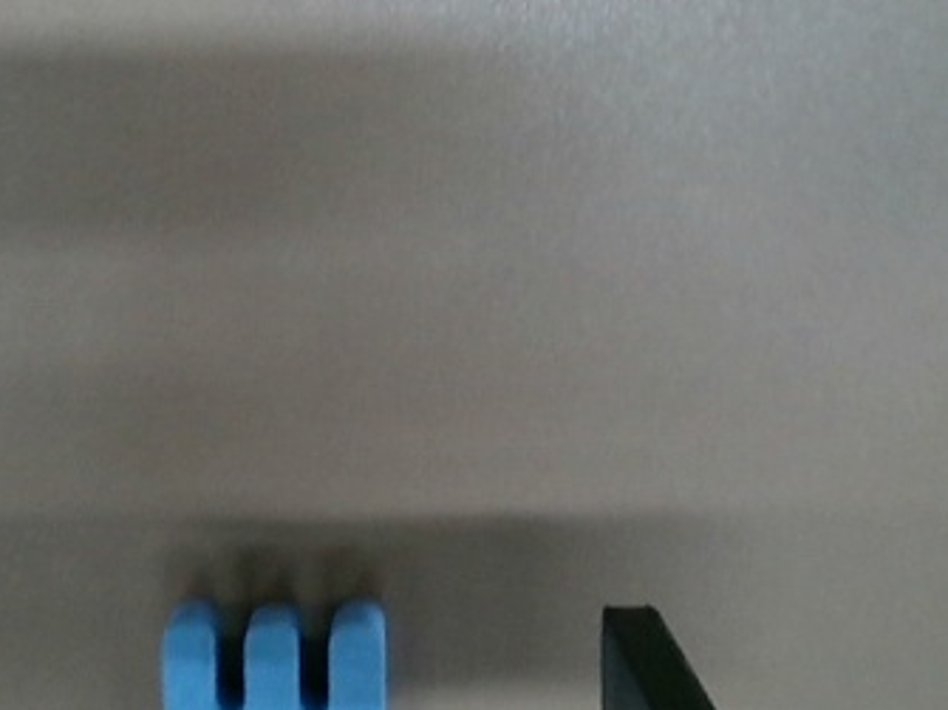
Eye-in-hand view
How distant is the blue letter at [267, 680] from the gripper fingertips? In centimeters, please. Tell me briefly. The blue letter at [267, 680] lies roughly 1.8 cm from the fingertips.
